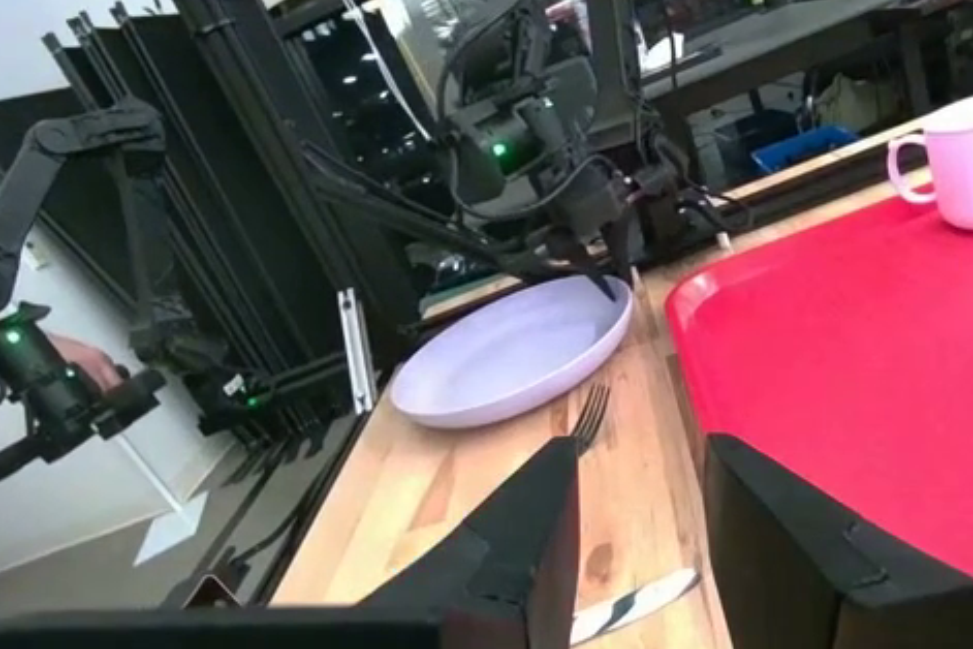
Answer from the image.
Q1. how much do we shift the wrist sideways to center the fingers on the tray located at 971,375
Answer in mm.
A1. Right 225 millimetres.

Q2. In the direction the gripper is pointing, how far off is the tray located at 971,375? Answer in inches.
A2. Approximately 10.6 inches.

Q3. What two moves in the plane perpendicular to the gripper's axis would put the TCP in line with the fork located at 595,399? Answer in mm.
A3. Right 6 millimetres, down 173 millimetres.

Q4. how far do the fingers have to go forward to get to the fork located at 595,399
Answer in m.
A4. Approximately 0.391 metres.

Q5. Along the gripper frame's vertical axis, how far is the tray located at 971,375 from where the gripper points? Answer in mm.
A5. Down 99 millimetres.

